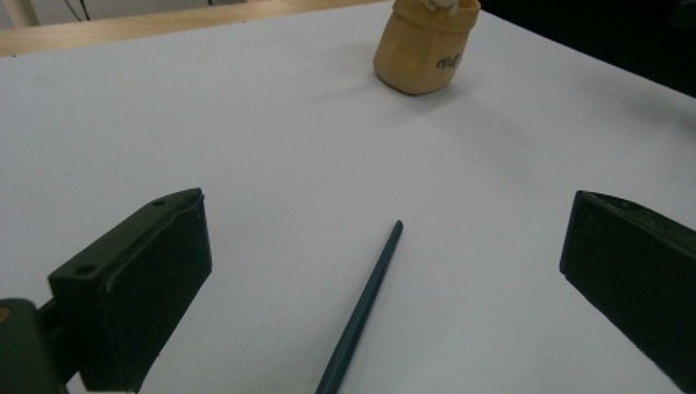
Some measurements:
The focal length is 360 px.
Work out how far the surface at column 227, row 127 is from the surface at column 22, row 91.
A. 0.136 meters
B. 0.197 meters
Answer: A
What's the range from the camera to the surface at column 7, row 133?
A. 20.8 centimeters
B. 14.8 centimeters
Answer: A
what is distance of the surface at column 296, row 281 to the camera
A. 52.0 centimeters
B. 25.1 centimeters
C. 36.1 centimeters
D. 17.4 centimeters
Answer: D
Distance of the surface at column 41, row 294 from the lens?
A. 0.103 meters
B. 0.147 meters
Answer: B
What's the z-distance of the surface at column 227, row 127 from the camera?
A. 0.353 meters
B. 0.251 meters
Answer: B
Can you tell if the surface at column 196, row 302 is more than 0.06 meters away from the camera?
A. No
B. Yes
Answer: B
